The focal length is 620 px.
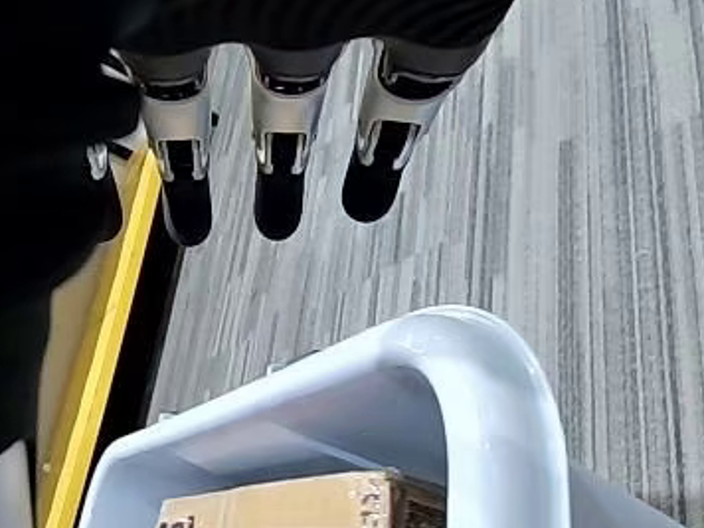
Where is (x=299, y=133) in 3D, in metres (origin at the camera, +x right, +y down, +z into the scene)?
(-0.014, -0.034, 0.170)

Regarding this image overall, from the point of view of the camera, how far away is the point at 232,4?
0.258 ft

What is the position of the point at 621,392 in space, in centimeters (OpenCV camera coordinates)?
(28.1, 13.9, 71.1)

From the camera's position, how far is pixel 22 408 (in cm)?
5.8

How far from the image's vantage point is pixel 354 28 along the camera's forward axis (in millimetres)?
88

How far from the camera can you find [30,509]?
0.217ft

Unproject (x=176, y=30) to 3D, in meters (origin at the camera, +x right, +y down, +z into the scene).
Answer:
(-0.023, -0.030, 0.083)

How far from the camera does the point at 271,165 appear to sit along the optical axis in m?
0.178

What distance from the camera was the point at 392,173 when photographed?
0.173 meters

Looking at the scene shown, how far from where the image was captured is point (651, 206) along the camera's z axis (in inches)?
30.69

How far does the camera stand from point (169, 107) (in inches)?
5.73

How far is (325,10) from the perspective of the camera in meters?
0.083
